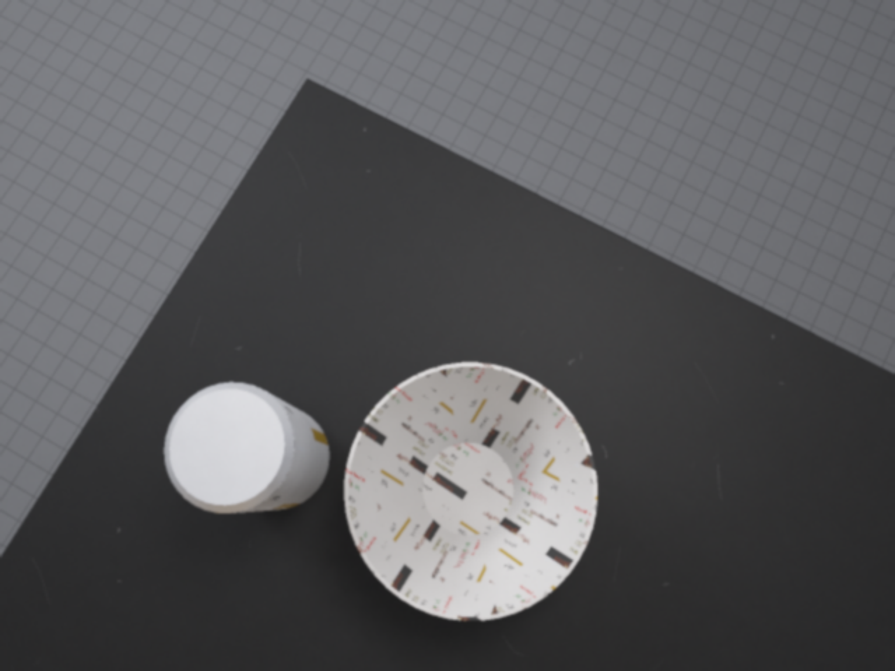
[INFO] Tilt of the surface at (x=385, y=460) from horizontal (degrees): 61
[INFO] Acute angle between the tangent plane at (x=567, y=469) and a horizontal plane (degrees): 62
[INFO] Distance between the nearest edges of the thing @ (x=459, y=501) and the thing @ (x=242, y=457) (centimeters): 2.2
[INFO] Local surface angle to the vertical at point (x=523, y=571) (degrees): 28
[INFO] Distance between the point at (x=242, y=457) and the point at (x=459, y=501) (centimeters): 16.3
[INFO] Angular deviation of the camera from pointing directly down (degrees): 12
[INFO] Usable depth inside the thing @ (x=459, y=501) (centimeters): 7.1
